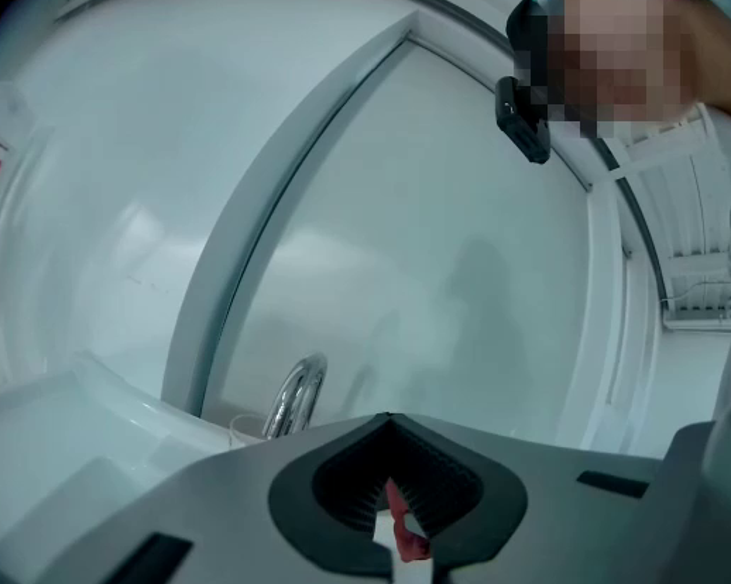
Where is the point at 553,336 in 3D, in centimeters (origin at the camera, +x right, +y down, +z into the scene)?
(86.6, 18.8, 75.3)

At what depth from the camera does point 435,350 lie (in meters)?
0.592

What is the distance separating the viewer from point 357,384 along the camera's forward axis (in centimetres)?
52.9

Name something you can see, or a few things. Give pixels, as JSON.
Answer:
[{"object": "red cloth", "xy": [407, 532]}]

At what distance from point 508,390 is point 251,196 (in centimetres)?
101.6

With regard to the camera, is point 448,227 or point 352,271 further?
point 448,227

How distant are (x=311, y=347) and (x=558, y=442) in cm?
141.4

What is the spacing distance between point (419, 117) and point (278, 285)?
2.636ft

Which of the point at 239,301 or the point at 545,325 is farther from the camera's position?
the point at 545,325

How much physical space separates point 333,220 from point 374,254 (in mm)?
144

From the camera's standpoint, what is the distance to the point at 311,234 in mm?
553

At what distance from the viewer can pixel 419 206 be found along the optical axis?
0.640 metres

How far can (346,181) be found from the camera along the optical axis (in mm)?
595

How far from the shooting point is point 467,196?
69.7cm

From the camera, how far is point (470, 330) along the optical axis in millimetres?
630

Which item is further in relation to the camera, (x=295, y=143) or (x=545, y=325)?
(x=545, y=325)

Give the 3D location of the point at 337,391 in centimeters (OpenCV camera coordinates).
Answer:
(-7.5, 25.6, 51.5)

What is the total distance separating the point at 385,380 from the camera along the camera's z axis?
547 mm
